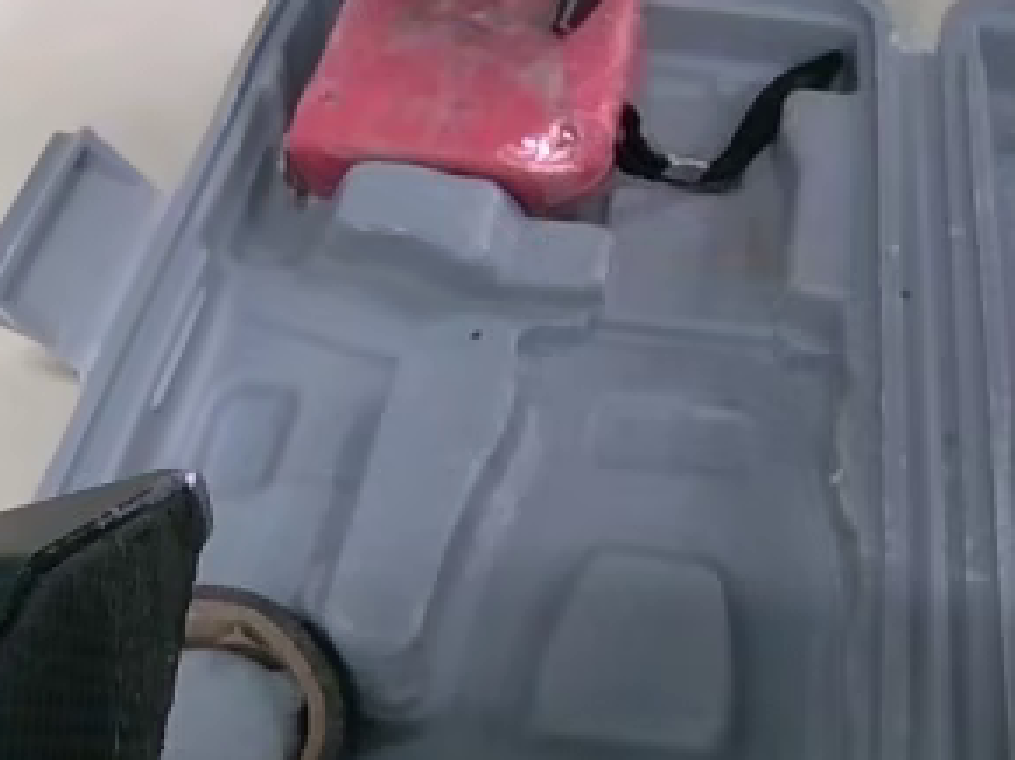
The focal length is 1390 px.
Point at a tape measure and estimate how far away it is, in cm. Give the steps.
Location: (463, 61)
Edges: (326, 46), (633, 71)
Size in pixels = √((633 - 326)² + (71 - 46)²) = 308 px
True size ≈ 5.6 cm
Distance = focal length · true size / size in pixels = 1390 · 5.6 / 308 = 25.3 cm
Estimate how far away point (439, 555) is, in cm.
19.6
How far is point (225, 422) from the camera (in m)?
0.212
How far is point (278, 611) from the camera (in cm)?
18.9
